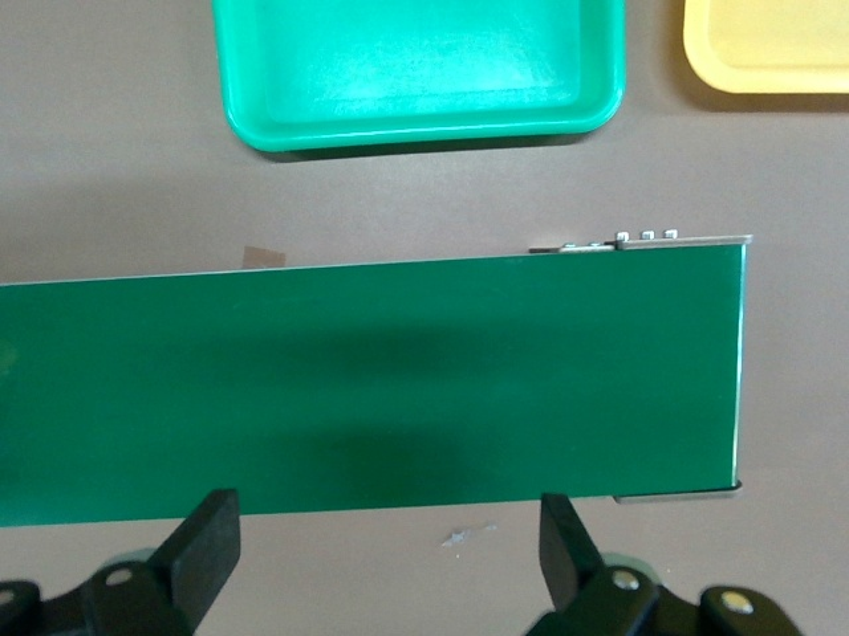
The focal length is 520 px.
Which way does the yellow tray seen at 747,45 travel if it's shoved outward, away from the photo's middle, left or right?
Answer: right
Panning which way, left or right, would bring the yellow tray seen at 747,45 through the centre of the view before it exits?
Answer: right
